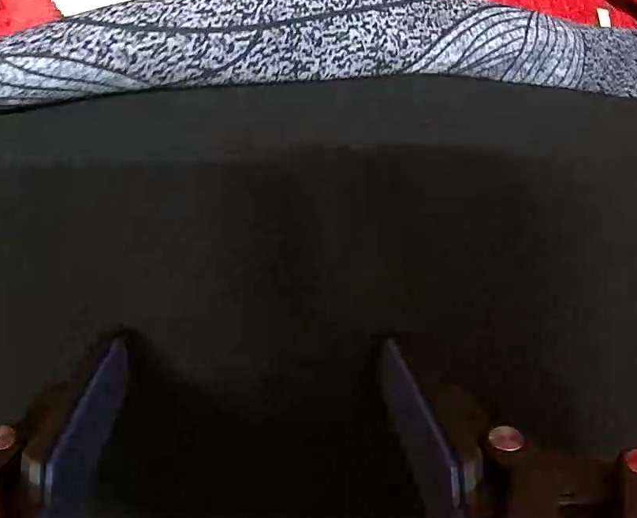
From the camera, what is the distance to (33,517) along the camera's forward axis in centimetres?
5.9

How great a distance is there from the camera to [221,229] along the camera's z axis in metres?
0.12

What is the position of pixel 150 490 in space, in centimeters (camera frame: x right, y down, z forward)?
(-3.9, 5.9, 10.7)

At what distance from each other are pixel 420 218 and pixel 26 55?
121 mm

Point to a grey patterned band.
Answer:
(218, 31)

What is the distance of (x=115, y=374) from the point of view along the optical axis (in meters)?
0.10

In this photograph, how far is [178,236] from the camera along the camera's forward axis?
12.2 cm

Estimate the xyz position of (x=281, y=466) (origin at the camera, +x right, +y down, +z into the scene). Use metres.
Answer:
(-0.008, 0.052, 0.113)

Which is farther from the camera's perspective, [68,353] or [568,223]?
[568,223]

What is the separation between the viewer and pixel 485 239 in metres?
0.14

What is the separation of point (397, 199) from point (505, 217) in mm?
34

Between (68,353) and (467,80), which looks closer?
(68,353)

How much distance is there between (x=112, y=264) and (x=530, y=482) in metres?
0.11

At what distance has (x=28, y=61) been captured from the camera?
0.368 feet

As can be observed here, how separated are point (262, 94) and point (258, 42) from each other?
0.050 ft

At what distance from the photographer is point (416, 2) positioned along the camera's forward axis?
0.13 meters

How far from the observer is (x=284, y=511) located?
11.1cm
